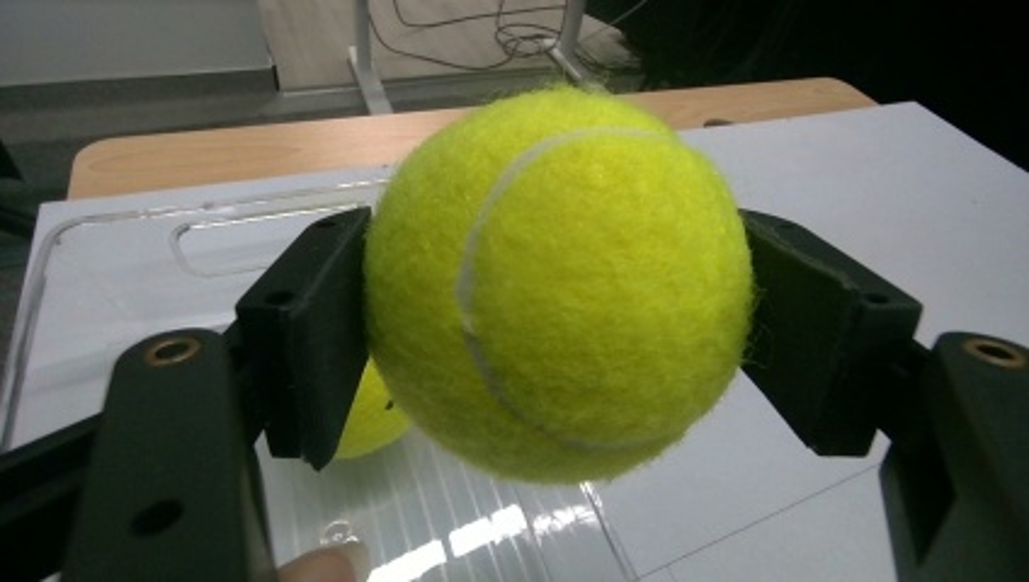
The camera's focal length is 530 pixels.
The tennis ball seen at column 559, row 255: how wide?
~6.8 centimeters
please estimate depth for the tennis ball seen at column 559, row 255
~7.9 centimeters
